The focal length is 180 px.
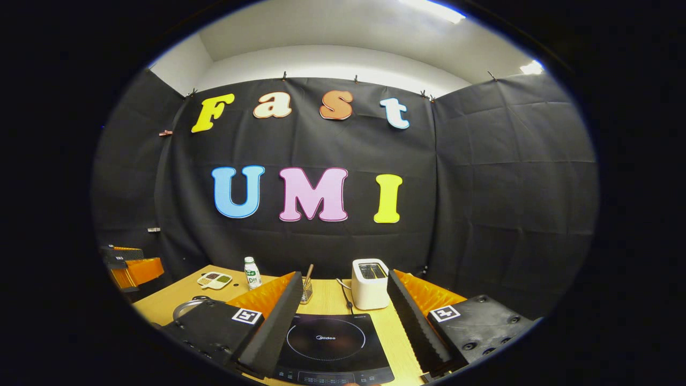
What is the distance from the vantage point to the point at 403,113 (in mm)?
1033

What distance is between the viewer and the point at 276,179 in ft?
2.907

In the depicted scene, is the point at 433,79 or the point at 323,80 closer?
the point at 323,80

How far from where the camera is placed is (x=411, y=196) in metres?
1.009

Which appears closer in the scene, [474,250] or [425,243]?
[474,250]

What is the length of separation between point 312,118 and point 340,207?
2.031 ft

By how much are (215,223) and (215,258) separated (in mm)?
246

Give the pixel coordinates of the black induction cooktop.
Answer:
[327,343]

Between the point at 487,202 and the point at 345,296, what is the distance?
908 millimetres

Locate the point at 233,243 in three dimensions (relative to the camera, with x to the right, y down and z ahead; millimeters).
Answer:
(-642, 303, 826)

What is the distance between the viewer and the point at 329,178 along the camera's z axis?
932 mm

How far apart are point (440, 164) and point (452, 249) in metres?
0.640

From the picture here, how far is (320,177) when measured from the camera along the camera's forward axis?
0.924 metres

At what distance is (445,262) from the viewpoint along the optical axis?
35.65 inches

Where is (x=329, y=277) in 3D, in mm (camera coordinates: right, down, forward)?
(-84, 546, 929)

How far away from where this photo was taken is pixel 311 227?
919 mm

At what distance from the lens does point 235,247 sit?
82.9 cm

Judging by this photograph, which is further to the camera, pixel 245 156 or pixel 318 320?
pixel 245 156
